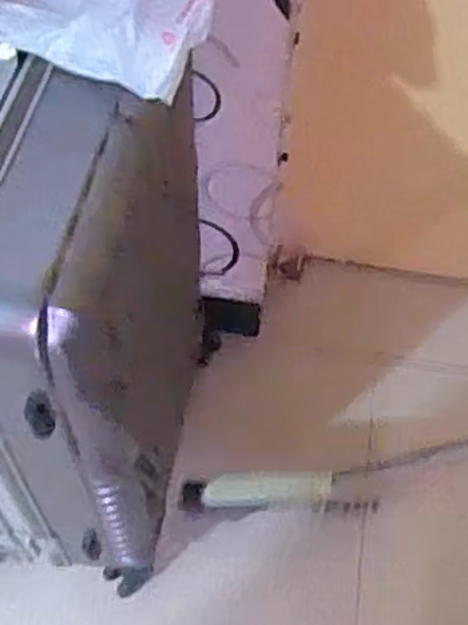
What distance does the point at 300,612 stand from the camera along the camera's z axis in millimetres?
1064

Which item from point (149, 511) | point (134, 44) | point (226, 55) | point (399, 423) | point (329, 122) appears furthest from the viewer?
point (399, 423)

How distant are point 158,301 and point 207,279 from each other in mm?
105

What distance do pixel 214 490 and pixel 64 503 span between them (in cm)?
18.8

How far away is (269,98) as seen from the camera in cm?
93.9

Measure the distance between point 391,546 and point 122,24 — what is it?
790mm

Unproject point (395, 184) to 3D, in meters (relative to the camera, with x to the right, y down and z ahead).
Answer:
(0.256, -0.203, 1.217)

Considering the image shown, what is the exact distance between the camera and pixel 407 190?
1.224m

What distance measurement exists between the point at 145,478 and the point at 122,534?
0.261 ft

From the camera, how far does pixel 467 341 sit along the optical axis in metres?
1.327

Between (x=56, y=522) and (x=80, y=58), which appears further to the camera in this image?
(x=56, y=522)

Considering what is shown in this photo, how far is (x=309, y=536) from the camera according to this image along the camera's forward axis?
1.103 m

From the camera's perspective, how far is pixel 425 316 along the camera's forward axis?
1.391 meters

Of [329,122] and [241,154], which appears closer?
[241,154]

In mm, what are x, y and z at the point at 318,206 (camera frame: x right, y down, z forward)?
(140, -172, 1261)

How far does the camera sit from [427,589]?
1.068 metres

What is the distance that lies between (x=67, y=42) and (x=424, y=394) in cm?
88.4

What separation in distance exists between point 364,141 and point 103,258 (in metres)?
0.426

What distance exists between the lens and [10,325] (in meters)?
0.587

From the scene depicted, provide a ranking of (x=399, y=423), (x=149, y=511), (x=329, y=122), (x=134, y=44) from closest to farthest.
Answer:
1. (x=134, y=44)
2. (x=149, y=511)
3. (x=329, y=122)
4. (x=399, y=423)

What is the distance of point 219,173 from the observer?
3.361ft

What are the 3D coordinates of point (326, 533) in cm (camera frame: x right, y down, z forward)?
(13.3, 31.1, 110.2)

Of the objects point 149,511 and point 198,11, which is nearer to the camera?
point 198,11
